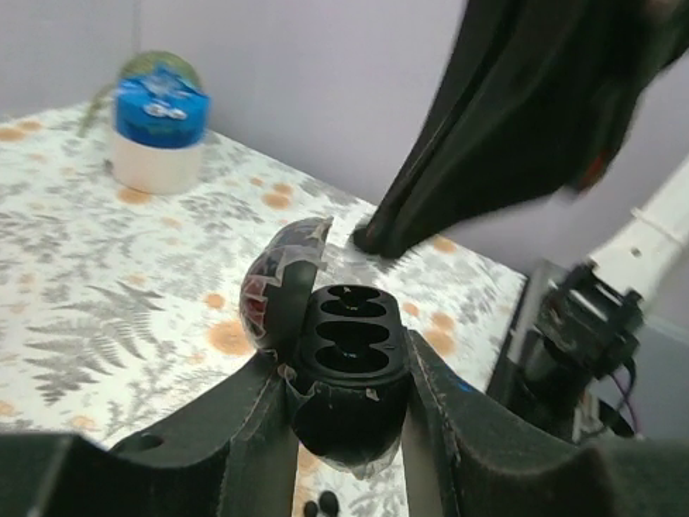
From where the picture was taken, the point at (330, 179) is about 88.8 cm away.
The difference in camera distance, the point at (168, 161) minus the point at (264, 416), is 59.0 cm.
Between the point at (441, 171) and the point at (667, 130), the lens is nearest to the point at (441, 171).
The point at (331, 10) has a depth from the camera of 77.8 cm.
The real-world distance between the point at (429, 304) and the point at (264, 416) is approximately 57.8 cm.
